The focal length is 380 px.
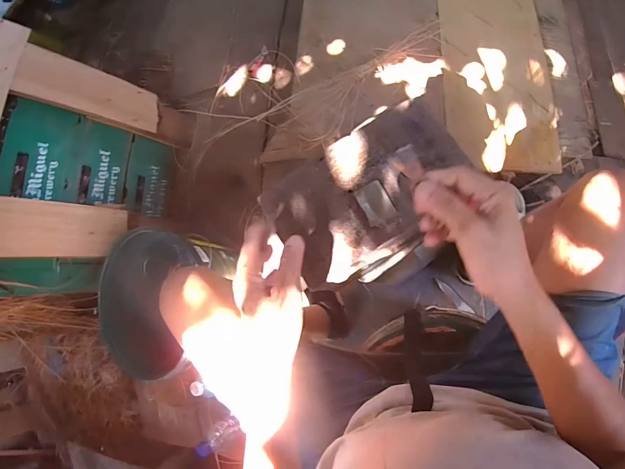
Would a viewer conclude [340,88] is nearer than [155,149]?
Yes

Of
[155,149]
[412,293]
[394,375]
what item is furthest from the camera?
[155,149]

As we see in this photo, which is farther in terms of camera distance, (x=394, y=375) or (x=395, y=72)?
(x=395, y=72)

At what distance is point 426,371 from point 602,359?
229 mm

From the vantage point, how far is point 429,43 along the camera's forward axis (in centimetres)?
90.4

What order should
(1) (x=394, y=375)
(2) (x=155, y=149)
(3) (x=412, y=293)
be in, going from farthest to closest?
(2) (x=155, y=149), (3) (x=412, y=293), (1) (x=394, y=375)

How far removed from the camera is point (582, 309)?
0.340m

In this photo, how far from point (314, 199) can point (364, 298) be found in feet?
1.510

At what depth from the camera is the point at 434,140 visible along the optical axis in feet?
1.522

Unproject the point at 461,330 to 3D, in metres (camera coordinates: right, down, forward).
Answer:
(0.218, 0.139, 0.515)

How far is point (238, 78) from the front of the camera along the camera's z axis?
110.3 centimetres

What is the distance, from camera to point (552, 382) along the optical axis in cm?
27.2

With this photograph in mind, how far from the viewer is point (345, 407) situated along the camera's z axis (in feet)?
1.467

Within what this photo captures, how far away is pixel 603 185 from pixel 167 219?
104.9 cm

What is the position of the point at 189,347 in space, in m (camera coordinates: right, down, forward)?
(-0.165, 0.136, 0.463)

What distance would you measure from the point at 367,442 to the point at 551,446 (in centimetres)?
17.9

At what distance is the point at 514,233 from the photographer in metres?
0.277

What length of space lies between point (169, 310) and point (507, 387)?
17.57 inches

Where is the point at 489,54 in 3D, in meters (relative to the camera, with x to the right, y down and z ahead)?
(0.415, -0.495, 0.842)

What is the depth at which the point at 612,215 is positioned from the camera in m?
0.331

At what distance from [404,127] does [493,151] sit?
1.430ft

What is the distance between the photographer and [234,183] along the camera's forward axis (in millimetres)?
1046
